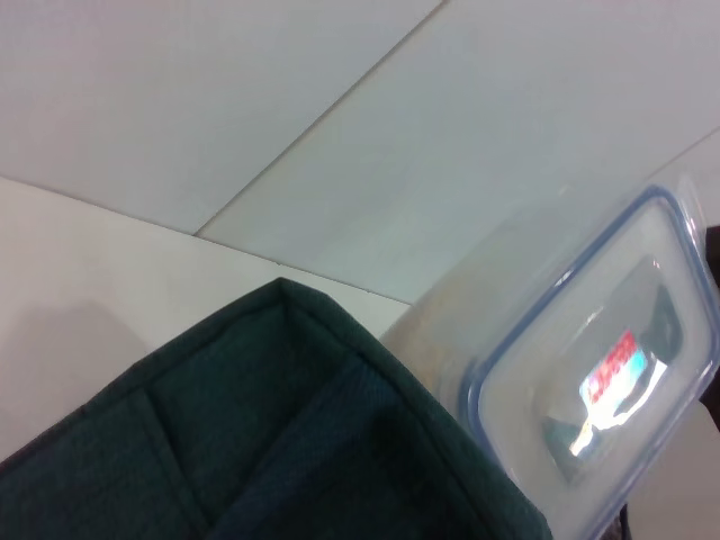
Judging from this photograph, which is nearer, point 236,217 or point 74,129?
point 74,129

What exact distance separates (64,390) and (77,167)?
5.39 inches

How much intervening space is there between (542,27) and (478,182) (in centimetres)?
15.2

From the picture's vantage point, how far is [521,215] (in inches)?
24.91

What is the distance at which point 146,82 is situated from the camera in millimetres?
368

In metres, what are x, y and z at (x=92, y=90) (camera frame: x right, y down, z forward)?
(-0.136, -0.095, 0.361)

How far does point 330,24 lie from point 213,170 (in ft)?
0.408

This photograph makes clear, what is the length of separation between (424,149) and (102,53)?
235 mm

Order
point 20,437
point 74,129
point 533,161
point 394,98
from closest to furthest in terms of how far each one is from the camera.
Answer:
point 20,437 < point 74,129 < point 394,98 < point 533,161

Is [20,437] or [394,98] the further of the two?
[394,98]

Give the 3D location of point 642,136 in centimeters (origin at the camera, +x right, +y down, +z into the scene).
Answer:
(24.5, -11.5, 58.4)

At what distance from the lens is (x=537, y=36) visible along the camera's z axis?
0.437 meters

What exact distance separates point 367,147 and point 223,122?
109mm

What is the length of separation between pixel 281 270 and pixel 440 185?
149mm

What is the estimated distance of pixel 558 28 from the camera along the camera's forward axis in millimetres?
438

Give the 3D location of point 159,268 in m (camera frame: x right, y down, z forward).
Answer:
(-0.127, -0.003, 0.452)

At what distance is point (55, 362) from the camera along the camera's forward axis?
0.346m

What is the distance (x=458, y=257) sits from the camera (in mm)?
666

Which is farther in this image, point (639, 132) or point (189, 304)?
point (639, 132)

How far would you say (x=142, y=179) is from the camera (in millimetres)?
430

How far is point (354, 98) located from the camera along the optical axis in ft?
1.411

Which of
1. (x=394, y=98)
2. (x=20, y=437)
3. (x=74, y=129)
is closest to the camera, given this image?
(x=20, y=437)

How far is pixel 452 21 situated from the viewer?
40.4cm
